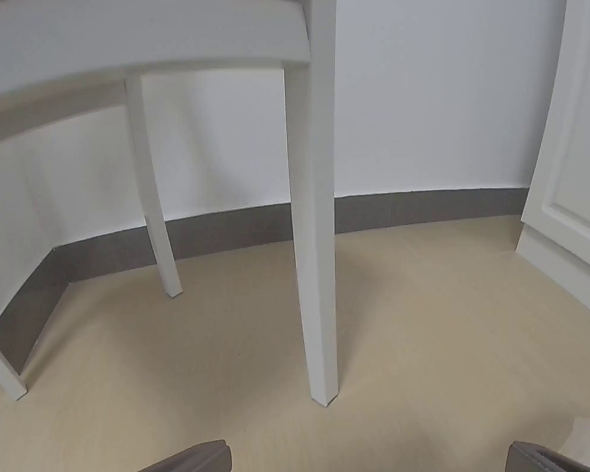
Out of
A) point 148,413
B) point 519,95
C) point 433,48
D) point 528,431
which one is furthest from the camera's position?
point 519,95

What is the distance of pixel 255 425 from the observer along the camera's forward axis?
1.050 ft

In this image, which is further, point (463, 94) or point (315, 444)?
point (463, 94)

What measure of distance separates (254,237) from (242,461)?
1.618 ft

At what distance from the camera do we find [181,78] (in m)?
0.561

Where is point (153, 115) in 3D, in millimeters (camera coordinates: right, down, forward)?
(-275, -235, 578)

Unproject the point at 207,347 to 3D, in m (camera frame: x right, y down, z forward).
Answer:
(-0.138, 0.164, 0.448)

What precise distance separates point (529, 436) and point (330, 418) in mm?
251

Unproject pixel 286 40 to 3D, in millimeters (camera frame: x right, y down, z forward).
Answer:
(-9, -114, 170)

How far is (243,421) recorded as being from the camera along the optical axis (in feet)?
1.073

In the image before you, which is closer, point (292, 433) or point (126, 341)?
point (292, 433)

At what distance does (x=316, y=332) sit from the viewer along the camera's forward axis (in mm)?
287

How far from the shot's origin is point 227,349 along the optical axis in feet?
1.439

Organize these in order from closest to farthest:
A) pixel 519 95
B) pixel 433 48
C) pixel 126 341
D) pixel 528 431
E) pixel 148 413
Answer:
pixel 528 431 < pixel 148 413 < pixel 126 341 < pixel 433 48 < pixel 519 95

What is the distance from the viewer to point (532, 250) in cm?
57.1

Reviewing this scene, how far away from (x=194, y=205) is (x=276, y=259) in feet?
0.682

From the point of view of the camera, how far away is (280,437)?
0.304 m

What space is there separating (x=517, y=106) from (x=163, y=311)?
975mm

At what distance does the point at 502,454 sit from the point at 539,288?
16.06 inches

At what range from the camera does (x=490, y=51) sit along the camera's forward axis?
2.004ft

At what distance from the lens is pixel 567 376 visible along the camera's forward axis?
0.301 m

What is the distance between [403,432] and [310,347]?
5.97 inches

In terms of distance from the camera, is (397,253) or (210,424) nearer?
(210,424)
